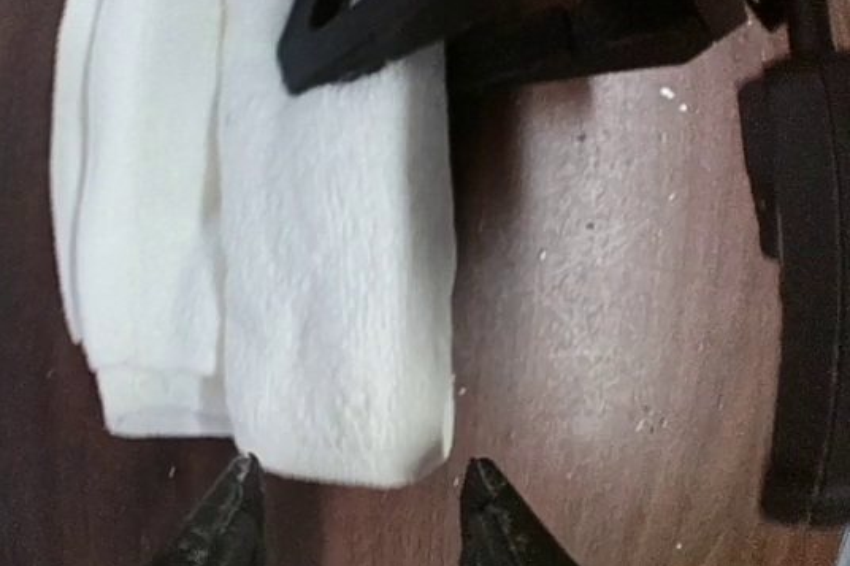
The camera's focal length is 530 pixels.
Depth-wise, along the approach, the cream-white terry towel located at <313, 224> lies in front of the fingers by 3.2 cm.
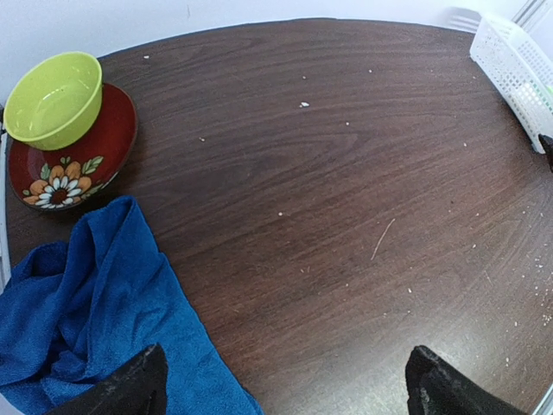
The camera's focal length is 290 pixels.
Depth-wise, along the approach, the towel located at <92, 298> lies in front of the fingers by 7.4 cm.
